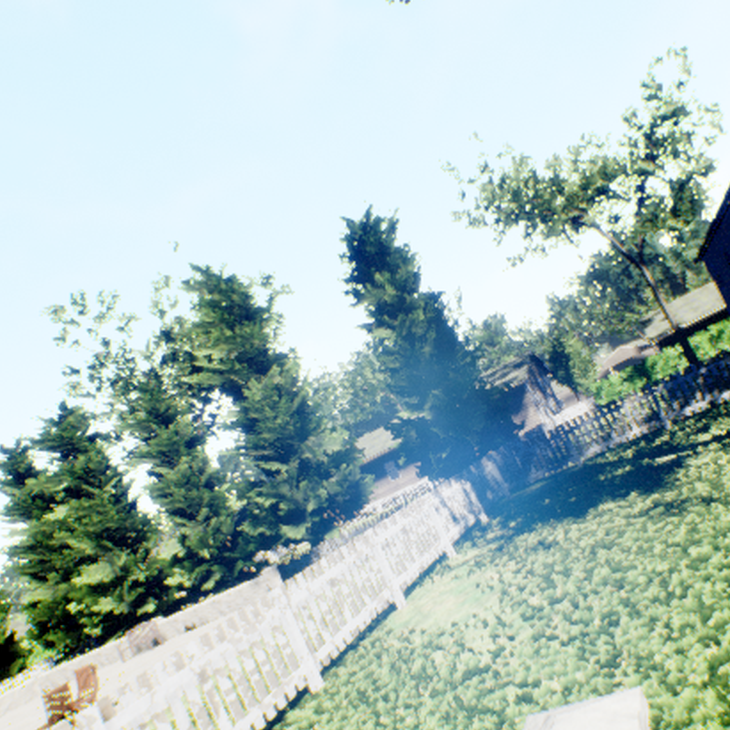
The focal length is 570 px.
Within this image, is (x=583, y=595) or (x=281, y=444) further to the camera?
(x=281, y=444)

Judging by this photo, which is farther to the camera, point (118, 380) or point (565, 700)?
point (118, 380)

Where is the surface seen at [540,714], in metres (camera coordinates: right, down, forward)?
(0.64, 1.28, 1.89)

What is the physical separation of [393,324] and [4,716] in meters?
23.3

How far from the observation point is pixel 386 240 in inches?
934

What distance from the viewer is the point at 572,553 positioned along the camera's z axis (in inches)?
294

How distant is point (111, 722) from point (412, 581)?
6.81 m

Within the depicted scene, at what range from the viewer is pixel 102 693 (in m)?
16.7

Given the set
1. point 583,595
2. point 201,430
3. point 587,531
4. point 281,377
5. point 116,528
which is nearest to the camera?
point 583,595

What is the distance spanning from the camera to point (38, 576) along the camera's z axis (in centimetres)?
3076

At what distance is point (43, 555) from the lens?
98.2 ft

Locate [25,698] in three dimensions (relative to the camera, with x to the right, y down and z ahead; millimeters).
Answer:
(-15184, 15250, 26302)

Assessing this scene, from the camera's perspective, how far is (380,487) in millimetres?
45534

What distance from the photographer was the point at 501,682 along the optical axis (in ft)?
14.9

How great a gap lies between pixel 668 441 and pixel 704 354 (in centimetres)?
2822

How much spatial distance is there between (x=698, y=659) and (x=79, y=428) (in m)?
30.4

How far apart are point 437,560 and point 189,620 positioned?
595 inches

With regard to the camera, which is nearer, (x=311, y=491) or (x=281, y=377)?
(x=311, y=491)

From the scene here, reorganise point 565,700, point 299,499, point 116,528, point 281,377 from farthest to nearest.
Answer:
point 116,528
point 281,377
point 299,499
point 565,700

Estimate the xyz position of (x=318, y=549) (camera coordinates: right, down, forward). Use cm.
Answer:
(-175, 745, 2241)

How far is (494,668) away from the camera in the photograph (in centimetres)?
492

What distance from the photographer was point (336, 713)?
5.92 meters

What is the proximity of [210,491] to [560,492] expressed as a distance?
17.6 meters
